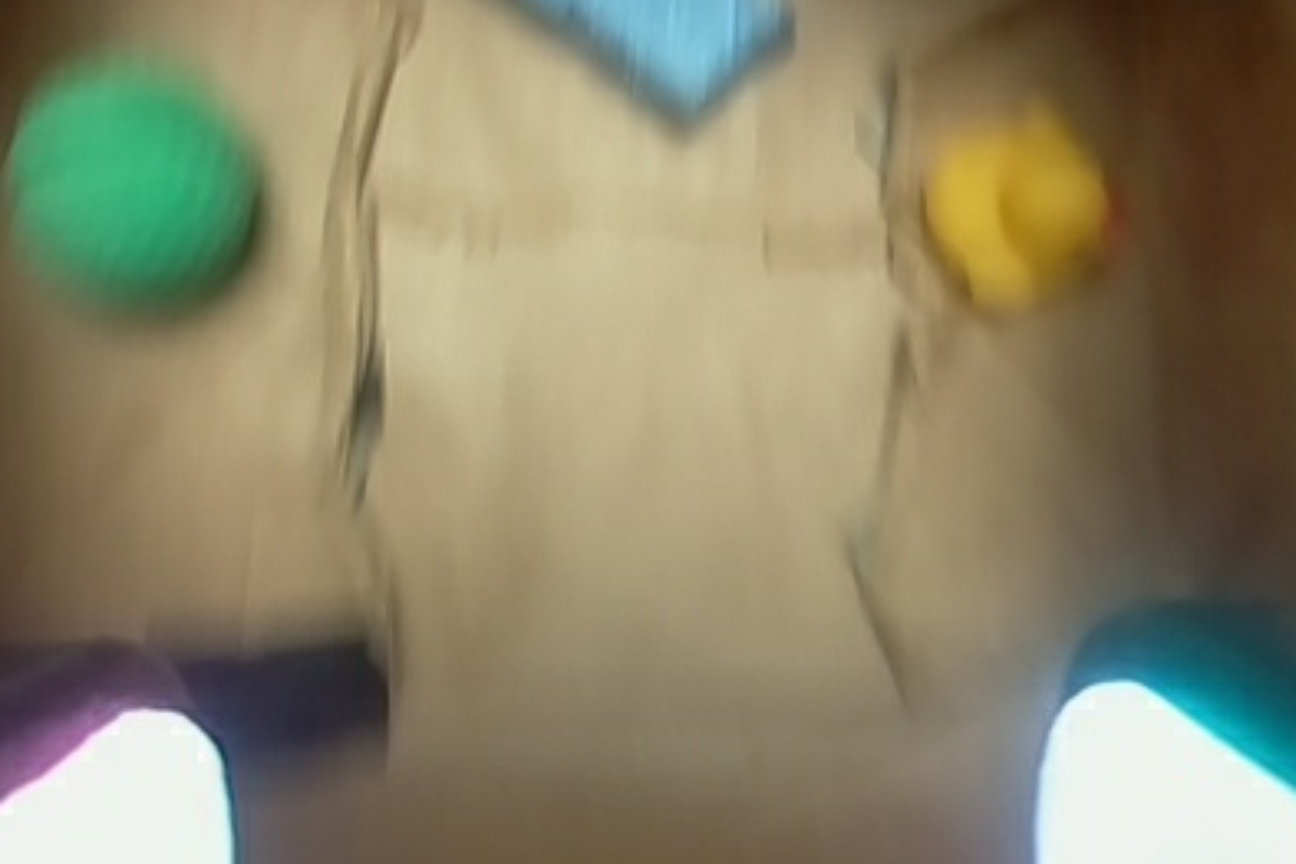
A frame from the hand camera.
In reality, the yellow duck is 0.031 m wide.
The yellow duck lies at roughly 0.190 m from the camera.
